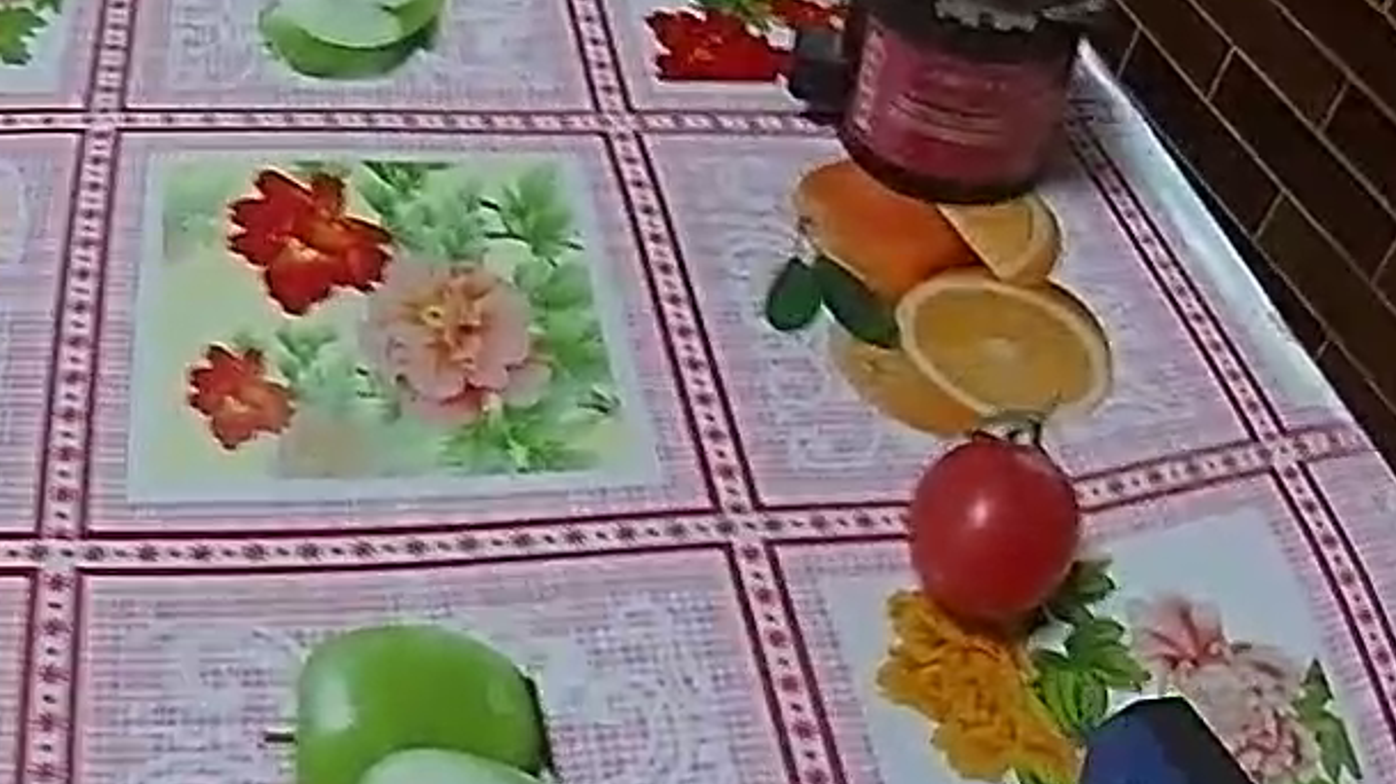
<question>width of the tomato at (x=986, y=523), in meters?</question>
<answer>0.032 m.</answer>
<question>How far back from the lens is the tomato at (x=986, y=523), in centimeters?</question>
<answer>23.6 cm.</answer>
